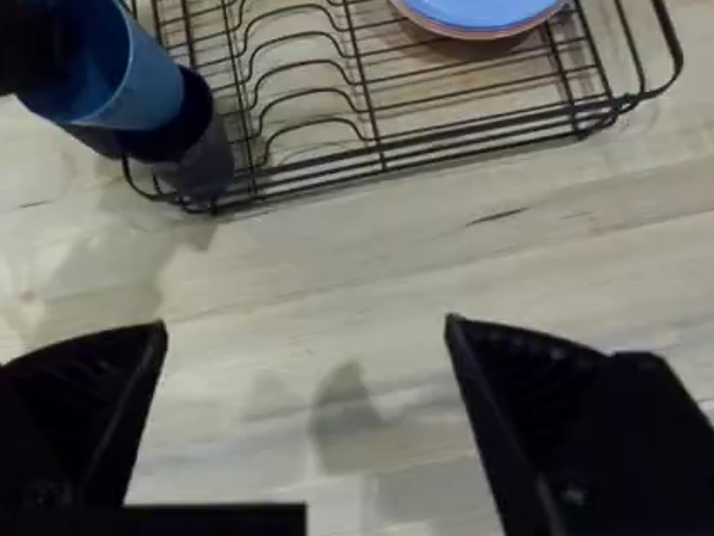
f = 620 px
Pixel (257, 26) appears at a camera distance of 57.1cm.
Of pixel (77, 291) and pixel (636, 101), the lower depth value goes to pixel (636, 101).
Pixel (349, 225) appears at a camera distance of 52.7cm.
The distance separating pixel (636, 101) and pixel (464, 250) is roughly 16.1cm.
